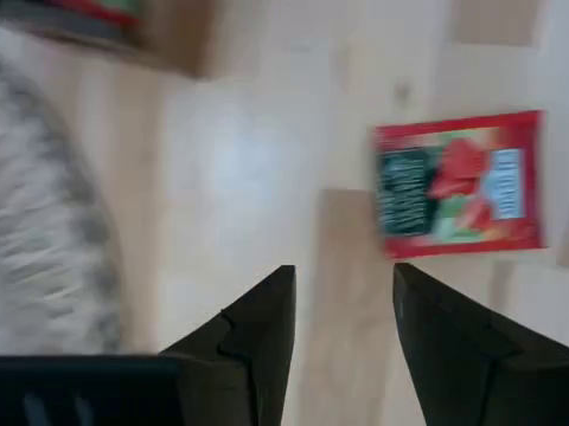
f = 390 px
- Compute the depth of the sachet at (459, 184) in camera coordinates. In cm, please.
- 17.1 centimetres
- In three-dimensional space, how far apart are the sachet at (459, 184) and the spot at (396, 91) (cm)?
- 5.2 centimetres
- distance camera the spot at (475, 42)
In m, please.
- 0.167 metres
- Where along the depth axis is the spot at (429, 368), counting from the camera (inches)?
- 3.1 inches
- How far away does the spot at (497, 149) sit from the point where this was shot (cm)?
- 16.7 centimetres
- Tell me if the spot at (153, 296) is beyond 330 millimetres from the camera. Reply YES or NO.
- NO
